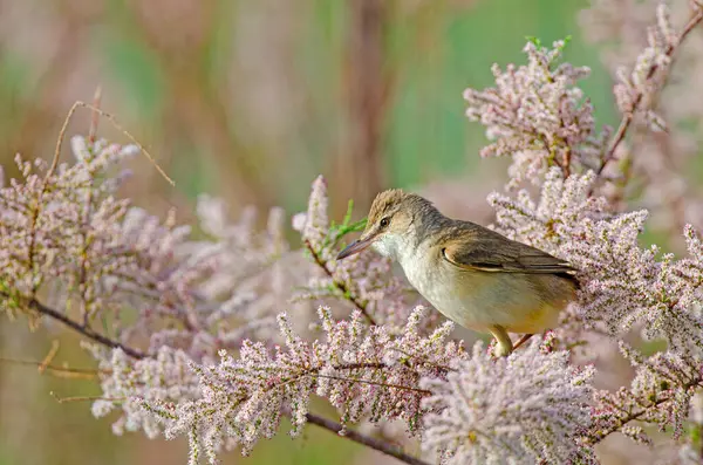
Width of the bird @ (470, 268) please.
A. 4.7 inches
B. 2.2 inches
B
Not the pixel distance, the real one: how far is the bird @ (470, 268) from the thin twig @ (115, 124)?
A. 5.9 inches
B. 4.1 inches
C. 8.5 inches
C
